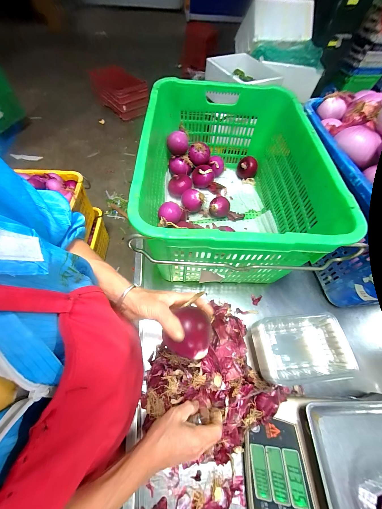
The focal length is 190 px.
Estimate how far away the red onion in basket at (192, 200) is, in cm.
65.6
